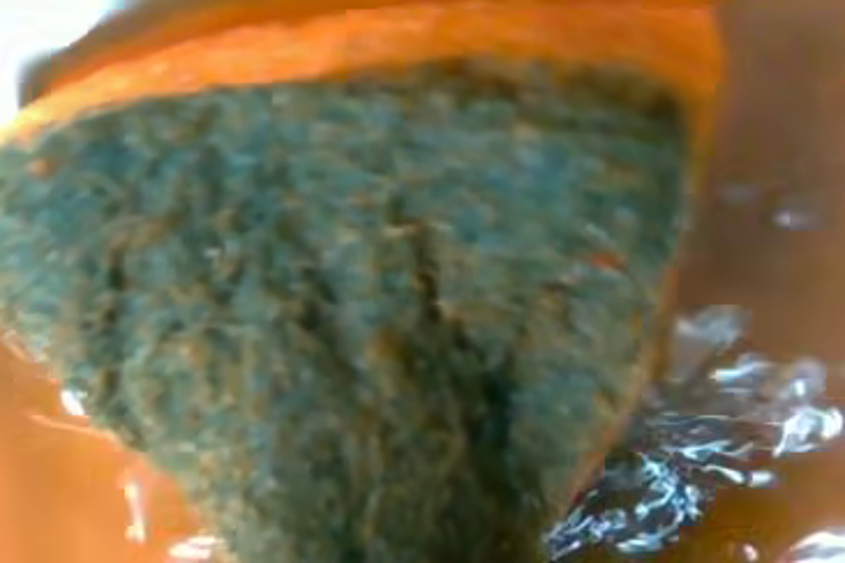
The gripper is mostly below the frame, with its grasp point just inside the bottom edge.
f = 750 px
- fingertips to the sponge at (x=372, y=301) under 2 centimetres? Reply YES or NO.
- NO
